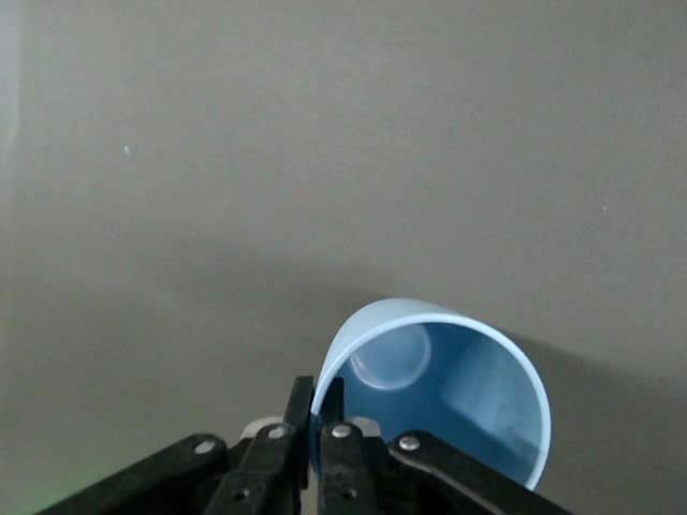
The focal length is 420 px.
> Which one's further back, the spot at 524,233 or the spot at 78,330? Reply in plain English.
Looks like the spot at 78,330.
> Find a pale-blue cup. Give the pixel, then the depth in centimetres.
462,397, 19.1 cm
